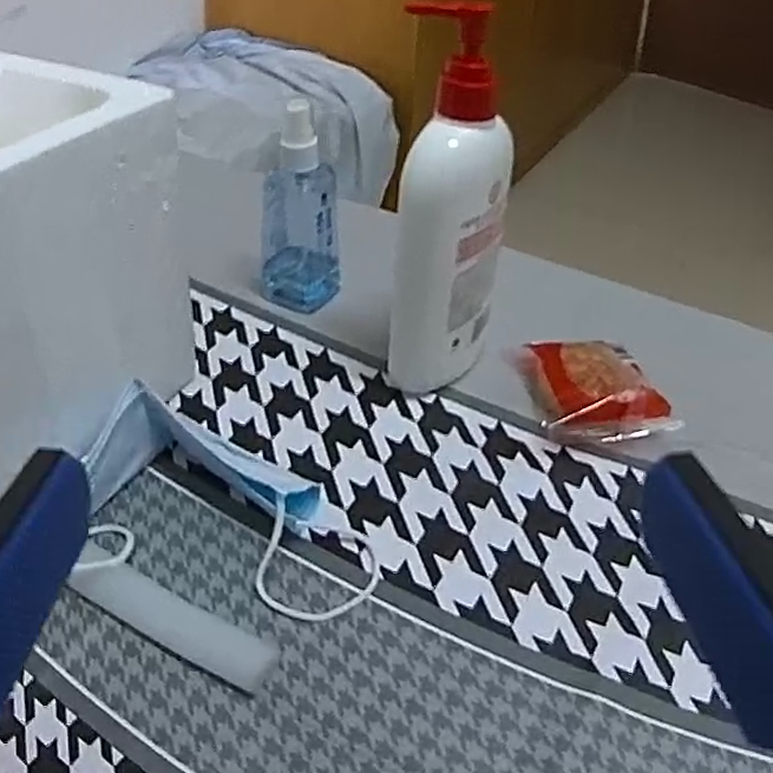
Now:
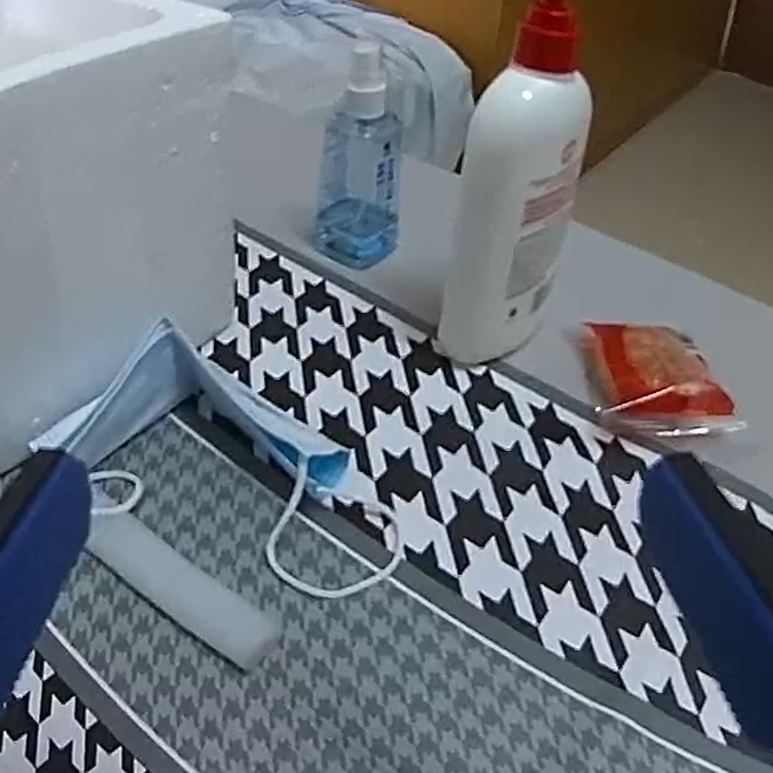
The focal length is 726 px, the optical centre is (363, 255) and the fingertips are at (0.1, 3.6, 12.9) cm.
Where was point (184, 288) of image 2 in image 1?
[151, 349]
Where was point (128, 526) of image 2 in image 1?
[125, 575]
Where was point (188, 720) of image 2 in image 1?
[206, 745]
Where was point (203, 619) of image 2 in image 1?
[206, 652]
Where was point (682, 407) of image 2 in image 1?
[622, 414]
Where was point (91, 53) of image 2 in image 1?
[51, 141]
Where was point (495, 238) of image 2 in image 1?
[433, 277]
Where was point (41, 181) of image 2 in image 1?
[16, 265]
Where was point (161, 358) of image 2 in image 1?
[135, 416]
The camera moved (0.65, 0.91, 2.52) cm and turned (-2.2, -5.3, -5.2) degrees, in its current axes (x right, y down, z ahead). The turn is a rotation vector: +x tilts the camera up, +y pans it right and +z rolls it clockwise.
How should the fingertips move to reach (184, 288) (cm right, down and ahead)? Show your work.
Same point in image 1: (151, 349)
Lens distortion: too large to triangulate
Estimated depth ≈ 32.4 cm
Right of the camera = (x − centre x) × depth ÷ focal length = (184 − 363) × 32.4 ÷ 726 = -8.0 cm
Down from the camera = (y − centre y) × depth ÷ focal length = (288 − 255) × 32.4 ÷ 726 = 1.5 cm
From the fingertips = (right, down, depth) − fingertips = (-8.0, 1.5, 32.4) − (0.1, 3.6, 12.9) = (-8.1, -2.1, 19.5) cm
Between the fingers? no
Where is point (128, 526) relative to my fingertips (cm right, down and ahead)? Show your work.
Same point in image 1: (125, 575)
Lens distortion: too large to triangulate
Estimated depth ≈ 24.8 cm
Right of the camera ≈ -8.8 cm
Down from the camera ≈ 10.1 cm
From the fingertips = (right, down, depth) − fingertips = (-8.8, 10.1, 24.8) − (0.1, 3.6, 12.9) = (-8.9, 6.5, 11.9) cm
Between the fingers? no
